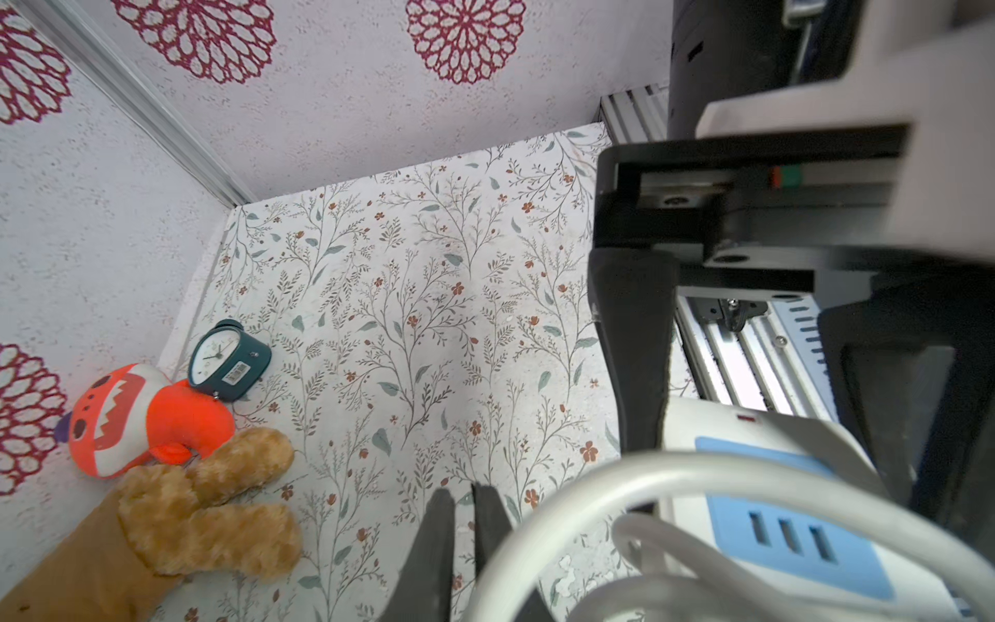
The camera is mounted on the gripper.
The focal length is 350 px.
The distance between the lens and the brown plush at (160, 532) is 0.33m.
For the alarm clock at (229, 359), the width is 0.09m.
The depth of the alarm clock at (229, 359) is 0.46m.
